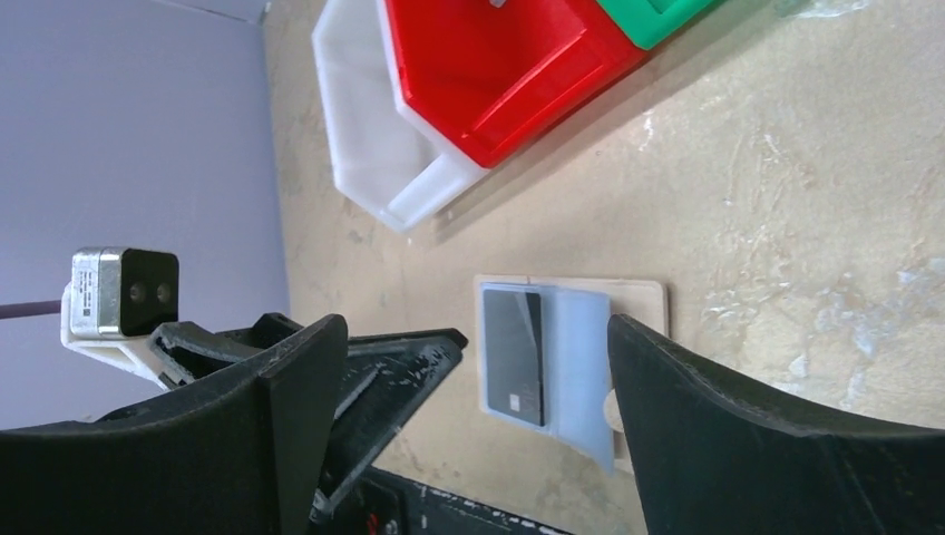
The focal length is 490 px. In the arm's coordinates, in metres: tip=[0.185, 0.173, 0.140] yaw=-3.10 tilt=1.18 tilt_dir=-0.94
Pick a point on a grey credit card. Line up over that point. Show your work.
Grey credit card: at (509, 307)
Spot straight below the gripper: (703, 302)
Offset right in the picture ≈ -0.127 m
Offset up in the picture ≈ -0.010 m
Picture right, in the arm's axes = (cos(yaw), sin(yaw)) = (cos(-3.10), sin(-3.10)) = (-0.999, -0.042)
Picture up, in the arm's axes = (-sin(yaw), cos(yaw)) = (0.042, -0.999)
Move = offset right × picture right + offset up × picture up = -0.127 × (-0.999, -0.042) + (-0.010) × (0.042, -0.999) = (0.126, 0.015) m
Goal = tip + move = (0.185, 0.173) + (0.126, 0.015) = (0.311, 0.188) m
Distance to move = √(0.126² + 0.015²) = 0.127 m
Lined up to begin with (within 0.02 m)? 0.127 ≥ 0.02, so no
